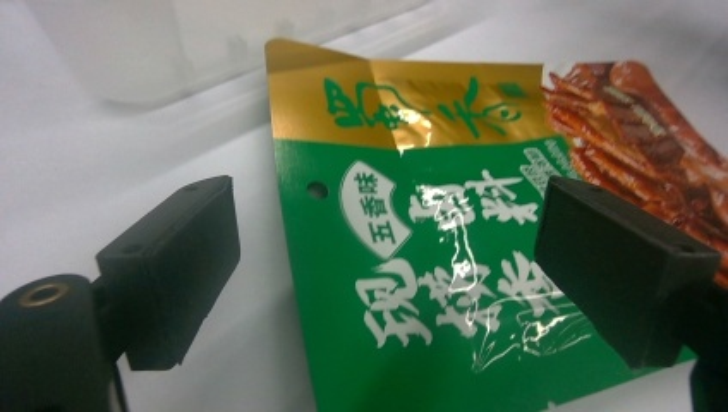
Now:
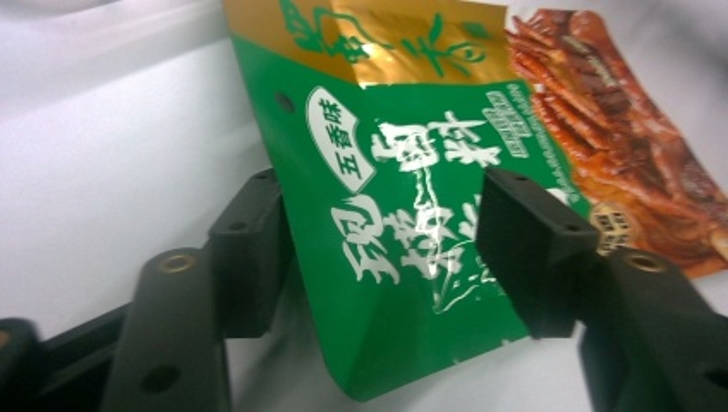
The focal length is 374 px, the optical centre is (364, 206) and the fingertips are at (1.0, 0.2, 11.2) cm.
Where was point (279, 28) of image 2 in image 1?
[321, 112]
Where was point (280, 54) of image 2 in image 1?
[319, 139]
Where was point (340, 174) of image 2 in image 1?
[372, 243]
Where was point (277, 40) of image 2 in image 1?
[317, 126]
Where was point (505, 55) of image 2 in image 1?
[542, 112]
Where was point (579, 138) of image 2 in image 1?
[625, 190]
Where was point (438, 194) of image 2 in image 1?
[475, 252]
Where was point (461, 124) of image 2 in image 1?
[497, 182]
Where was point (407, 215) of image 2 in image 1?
[445, 273]
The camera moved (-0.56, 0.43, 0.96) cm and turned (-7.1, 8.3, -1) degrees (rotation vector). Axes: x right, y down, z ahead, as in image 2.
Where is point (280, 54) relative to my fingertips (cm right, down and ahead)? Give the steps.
In image 1: (319, 139)
Lens distortion: small, but there's too little parallax to triangulate reliably
Depth ≈ 12.4 cm
Right of the camera = (x − centre x) × depth / focal length = (280 − 364) × 12.4 / 374 = -2.8 cm
Down from the camera = (y − centre y) × depth / focal length = (54 − 206) × 12.4 / 374 = -5.0 cm
From the fingertips = (right, down, depth) − fingertips = (-2.8, -5.0, 12.4) − (1.0, 0.2, 11.2) = (-3.8, -5.2, 1.2) cm
Would closing now pinch that exact spot? no
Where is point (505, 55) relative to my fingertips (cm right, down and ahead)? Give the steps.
In image 1: (542, 112)
Lens distortion: small
Without the rotation = (542, 112) rotated by (7.1, -8.3, 1) degrees = (487, 70)
Shift in x = 487 − 505 = -18 px
Pixels from centre = 487 − 364 = 123 px
Depth = (focal length × move right − pixels from centre × move ahead) / shift = (374 × (-0.56) − 123 × 0.96) / (-18) = (-209.44 − 118.08) / (-18) = -327.52 / (-18) = 18.2 cm
Right of the camera = (x − centre x) × depth / focal length = (505 − 364) × 18.2 / 374 = 6.9 cm
Down from the camera = (y − centre y) × depth / focal length = (55 − 206) × 18.2 / 374 = -7.3 cm
From the fingertips = (right, down, depth) − fingertips = (6.9, -7.3, 18.2) − (1.0, 0.2, 11.2) = (5.9, -7.5, 7.0) cm
Would closing now pinch that exact spot? no
